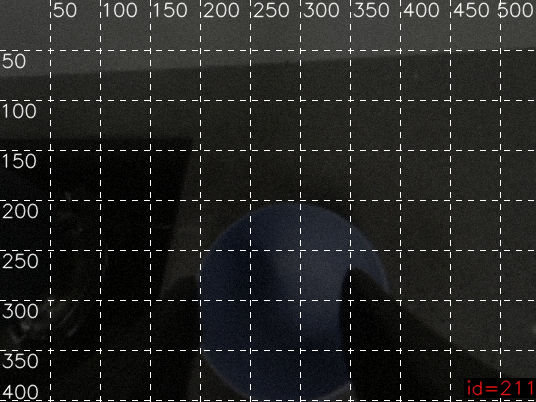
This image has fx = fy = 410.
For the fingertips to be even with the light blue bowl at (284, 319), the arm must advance 0.20 m.
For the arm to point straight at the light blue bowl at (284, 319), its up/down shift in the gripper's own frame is 0.16 m down.
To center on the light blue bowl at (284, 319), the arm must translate right.
